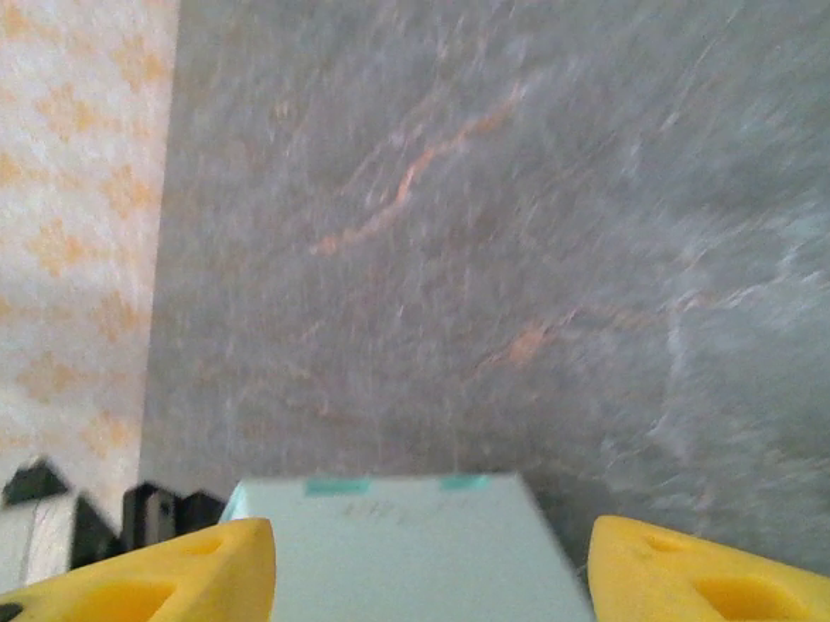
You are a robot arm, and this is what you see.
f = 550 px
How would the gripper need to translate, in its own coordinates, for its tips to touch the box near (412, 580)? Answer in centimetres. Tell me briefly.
Roughly 0.5 cm left, 4.4 cm down and 2.9 cm forward.
